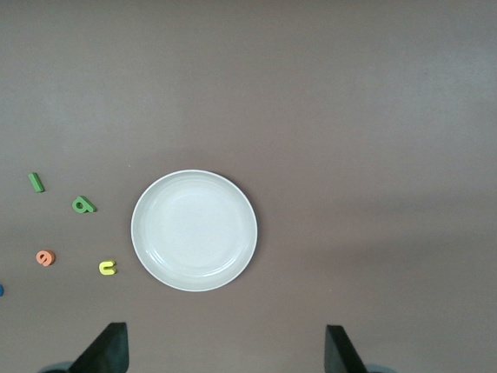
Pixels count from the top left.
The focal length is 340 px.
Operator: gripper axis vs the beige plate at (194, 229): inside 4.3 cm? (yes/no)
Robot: no
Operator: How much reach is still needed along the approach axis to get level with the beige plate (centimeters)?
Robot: 38.8 cm
